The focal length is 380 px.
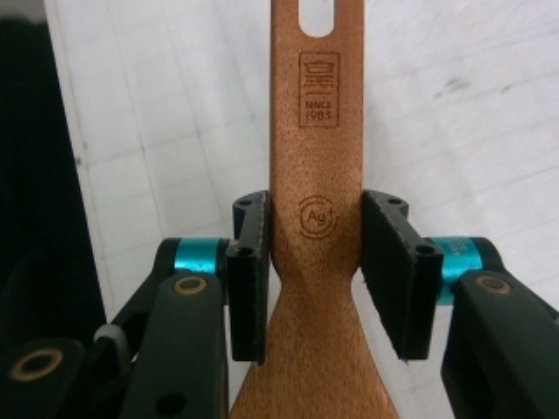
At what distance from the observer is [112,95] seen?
160 millimetres

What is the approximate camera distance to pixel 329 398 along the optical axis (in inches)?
3.29

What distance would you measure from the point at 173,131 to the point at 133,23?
0.057m

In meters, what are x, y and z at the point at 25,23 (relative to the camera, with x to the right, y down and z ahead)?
(-0.183, -0.134, 0.270)

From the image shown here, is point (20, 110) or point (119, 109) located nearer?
point (119, 109)

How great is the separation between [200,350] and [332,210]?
4.9 centimetres

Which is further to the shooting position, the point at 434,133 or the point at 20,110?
the point at 20,110

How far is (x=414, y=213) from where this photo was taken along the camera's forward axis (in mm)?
146

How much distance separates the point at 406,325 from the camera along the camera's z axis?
2.92 inches

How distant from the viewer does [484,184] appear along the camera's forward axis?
14.9 centimetres

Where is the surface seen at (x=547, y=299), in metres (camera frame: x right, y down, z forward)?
(0.097, 0.033, 0.137)

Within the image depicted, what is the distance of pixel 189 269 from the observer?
78 millimetres

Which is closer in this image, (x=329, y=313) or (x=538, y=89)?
(x=329, y=313)

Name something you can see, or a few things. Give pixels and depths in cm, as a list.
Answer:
- wooden spatula handle [318, 175]: 9.2 cm

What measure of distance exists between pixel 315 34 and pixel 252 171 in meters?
0.069

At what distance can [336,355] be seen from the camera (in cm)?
8.5

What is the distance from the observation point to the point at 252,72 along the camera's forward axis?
0.161 m

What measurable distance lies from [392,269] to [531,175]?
0.107m
